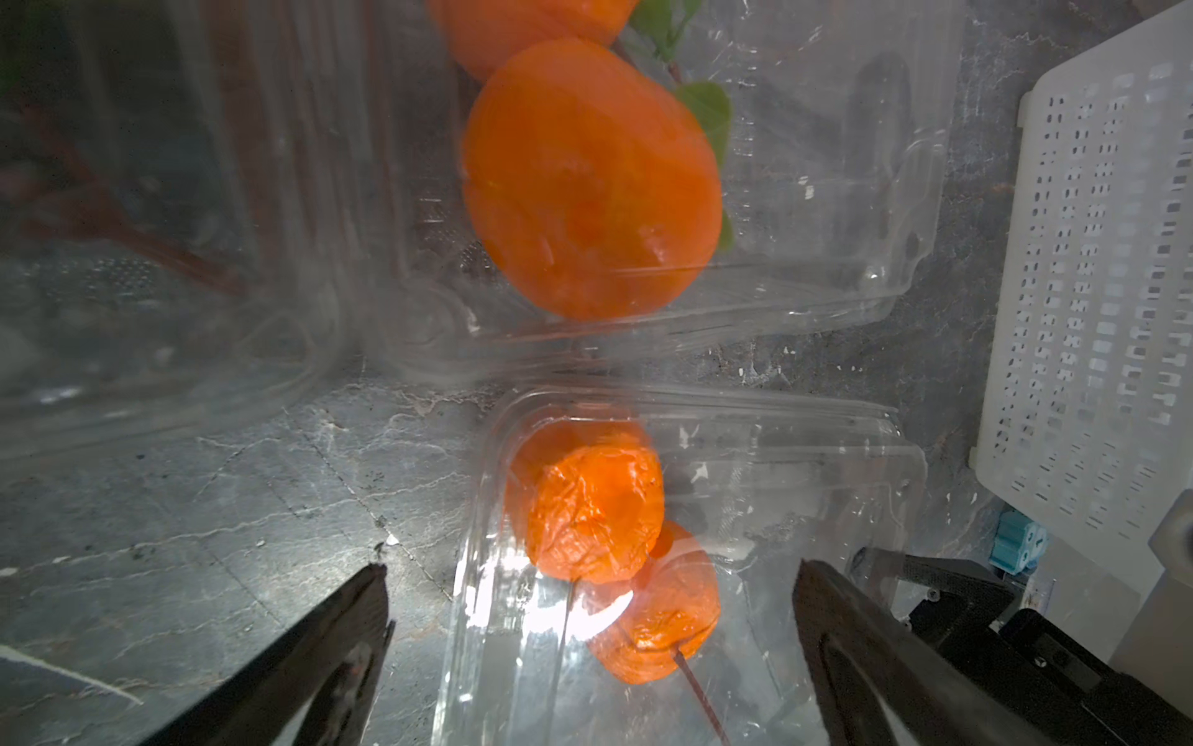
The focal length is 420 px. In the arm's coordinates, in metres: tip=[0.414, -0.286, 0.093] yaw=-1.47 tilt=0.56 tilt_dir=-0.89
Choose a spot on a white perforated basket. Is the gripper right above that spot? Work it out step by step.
White perforated basket: pixel (1083, 452)
Going straight down, the gripper lands at: (538, 514)
Offset right in the picture ≈ 0.345 m
Offset up in the picture ≈ -0.035 m (as if seen from straight overhead; perspective puts the point's pixel above the landing spot)
Picture right, in the arm's axes = (cos(yaw), sin(yaw)) = (cos(-1.47), sin(-1.47)) = (0.101, -0.995)
Picture up, in the arm's axes = (-sin(yaw), cos(yaw)) = (0.995, 0.101)
Move = offset right × picture right + offset up × picture up = 0.345 × (0.101, -0.995) + (-0.035) × (0.995, 0.101) = (0.000, -0.347) m
Goal = tip + move = (0.414, -0.286) + (0.000, -0.347) = (0.414, -0.633) m
Length of the move = √(0.000² + (-0.347)²) = 0.347 m
Lined up (within 0.02 m)? 0.347 ≥ 0.02, so no
